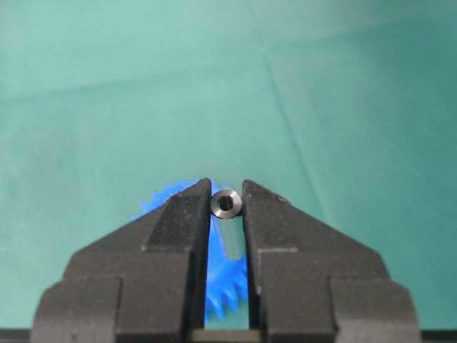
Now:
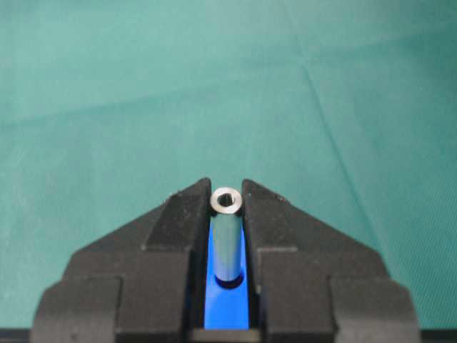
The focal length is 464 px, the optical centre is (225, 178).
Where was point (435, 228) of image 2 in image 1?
[367, 198]
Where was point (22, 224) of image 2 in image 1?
[13, 190]
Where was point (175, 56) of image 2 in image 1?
[150, 43]
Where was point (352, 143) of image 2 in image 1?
[303, 125]
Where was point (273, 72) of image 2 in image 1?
[238, 60]
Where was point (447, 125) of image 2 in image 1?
[384, 111]
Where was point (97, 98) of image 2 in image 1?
[79, 80]
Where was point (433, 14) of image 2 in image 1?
[380, 12]
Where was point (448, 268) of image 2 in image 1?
[376, 231]
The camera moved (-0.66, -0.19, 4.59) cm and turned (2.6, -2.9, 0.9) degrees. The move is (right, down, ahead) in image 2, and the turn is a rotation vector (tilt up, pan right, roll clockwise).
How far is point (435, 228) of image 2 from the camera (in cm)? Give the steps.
Same point in image 1: (367, 198)
Lens distortion: small
With the camera's turn undone = (367, 198) rotated by (-2.6, 2.9, -0.9) degrees = (394, 217)
Shift in x = 394 - 435 = -41 px
Pixels from centre = 394 - 225 = 169 px
Depth = (focal length · move right - pixels from centre · move ahead) / shift = (464 · (-0.66) - 169 · 4.59) / (-41) = (-306.24 - 775.71) / (-41) = -1081.95 / (-41) = 26.4 cm
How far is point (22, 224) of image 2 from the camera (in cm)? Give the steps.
Same point in image 1: (13, 190)
Lens distortion: small
With the camera's turn undone = (13, 190) rotated by (-2.6, 2.9, -0.9) degrees = (41, 214)
Shift in x = 41 - 22 = 19 px
Pixels from centre = 41 - 225 = -184 px
Depth = (focal length · move right - pixels from centre · move ahead) / shift = (464 · (-0.66) - (-184) · 4.59) / 19 = (-306.24 - (-844.56)) / 19 = 538.32 / 19 = 28.3 cm
